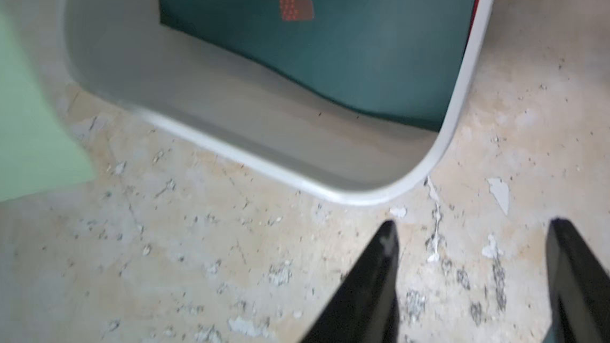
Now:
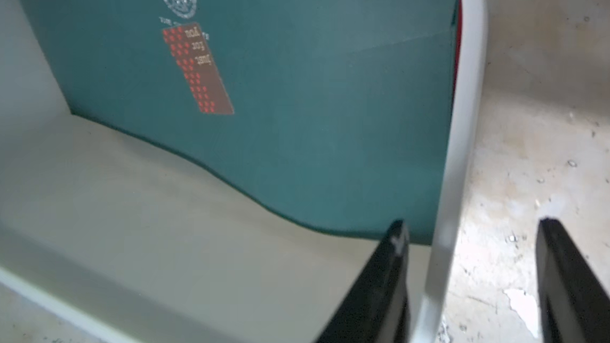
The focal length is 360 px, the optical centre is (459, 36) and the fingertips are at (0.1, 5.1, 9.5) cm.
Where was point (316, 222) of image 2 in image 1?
[357, 105]
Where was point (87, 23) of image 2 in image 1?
out of view
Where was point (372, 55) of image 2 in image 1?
out of view
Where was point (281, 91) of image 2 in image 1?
[352, 4]
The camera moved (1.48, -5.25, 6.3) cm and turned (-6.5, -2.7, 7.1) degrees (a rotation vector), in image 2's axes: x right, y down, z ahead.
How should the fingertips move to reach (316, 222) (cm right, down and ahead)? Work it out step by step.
Same point in image 1: (357, 105)
Lens distortion: small
Without the rotation = (357, 105) rotated by (6.5, 2.7, -7.1) degrees = (383, 74)
Parallax in y = 74 - 222 = -148 px
Pixels from centre = 74 - 36 = 38 px
Depth = (focal length * move down - pixels from centre * move ahead) / parallax = (360 * (-5.25) - 38 * 6.3) / (-148) = (-1890 - 239.4) / (-148) = -2129.4 / (-148) = 14.4 cm
Right of the camera ≈ -5.7 cm
Down from the camera ≈ 7.0 cm
From the fingertips = (right, down, depth) - fingertips = (-5.7, 7.0, 14.4) - (0.1, 5.1, 9.5) = (-5.8, 1.9, 4.9) cm
Is that point where the fingertips would close? no
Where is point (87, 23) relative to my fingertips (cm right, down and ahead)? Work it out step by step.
Same point in image 1: out of view, so can't triangulate
Estimated depth ≈ 16.0 cm
Right of the camera ≈ -16.7 cm
Down from the camera ≈ -0.5 cm
From the fingertips = (right, down, depth) - fingertips = (-16.7, -0.5, 16.0) - (0.1, 5.1, 9.5) = (-16.8, -5.6, 6.5) cm
Is that point where the fingertips would close? no
